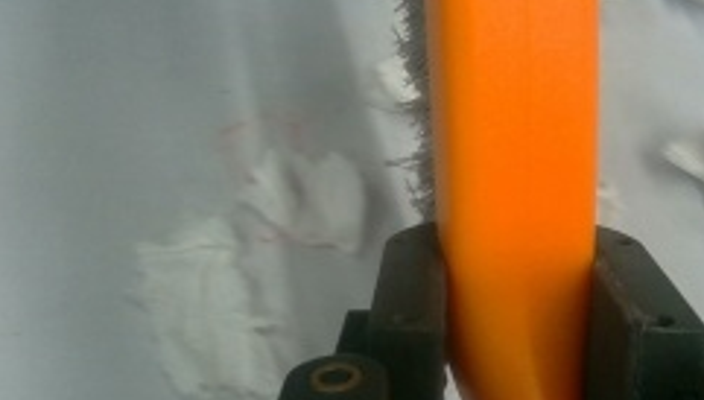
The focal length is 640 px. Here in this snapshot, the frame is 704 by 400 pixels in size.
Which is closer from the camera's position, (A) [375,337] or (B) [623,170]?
(A) [375,337]

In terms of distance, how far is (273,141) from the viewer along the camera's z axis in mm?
223

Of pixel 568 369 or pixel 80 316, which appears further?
pixel 80 316

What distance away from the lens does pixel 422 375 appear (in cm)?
7.5

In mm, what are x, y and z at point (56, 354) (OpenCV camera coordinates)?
(-86, 46, 200)

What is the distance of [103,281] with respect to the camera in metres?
0.207

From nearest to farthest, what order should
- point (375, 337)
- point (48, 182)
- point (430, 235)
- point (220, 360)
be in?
1. point (375, 337)
2. point (430, 235)
3. point (220, 360)
4. point (48, 182)

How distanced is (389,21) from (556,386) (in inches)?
6.98

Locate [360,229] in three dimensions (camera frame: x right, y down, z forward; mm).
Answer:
(4, 10, 208)

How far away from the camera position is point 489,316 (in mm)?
87

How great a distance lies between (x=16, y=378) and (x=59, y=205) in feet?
0.178

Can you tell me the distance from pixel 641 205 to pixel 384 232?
0.087 meters

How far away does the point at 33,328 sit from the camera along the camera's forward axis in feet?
0.668

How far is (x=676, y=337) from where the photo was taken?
6.8cm

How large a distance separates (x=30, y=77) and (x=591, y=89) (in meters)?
0.211

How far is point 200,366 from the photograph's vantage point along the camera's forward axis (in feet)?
0.639

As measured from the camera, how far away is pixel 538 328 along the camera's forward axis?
0.283 feet

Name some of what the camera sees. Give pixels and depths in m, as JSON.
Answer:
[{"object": "brush", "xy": [521, 112], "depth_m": 0.082}]
